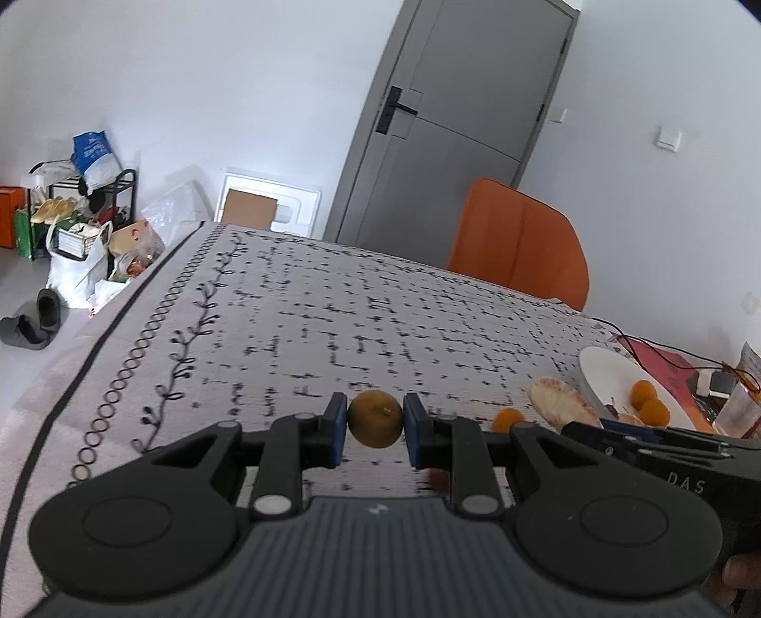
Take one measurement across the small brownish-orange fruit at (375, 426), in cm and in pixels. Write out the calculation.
True span: about 2.2 cm
Edge pixels: (375, 390), (375, 448)
Span in pixels = 448 - 390 = 58 px
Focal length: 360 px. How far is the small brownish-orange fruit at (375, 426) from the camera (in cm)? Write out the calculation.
Distance = focal length * true span / span in pixels = 360 * 2.2 / 58 = 13.7 cm
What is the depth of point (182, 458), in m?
0.07
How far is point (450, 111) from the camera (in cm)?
145.2
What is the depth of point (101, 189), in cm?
119.0
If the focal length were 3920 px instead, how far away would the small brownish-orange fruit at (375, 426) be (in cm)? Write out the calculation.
Distance = focal length * true span / span in pixels = 3920 * 2.2 / 58 = 148.7 cm
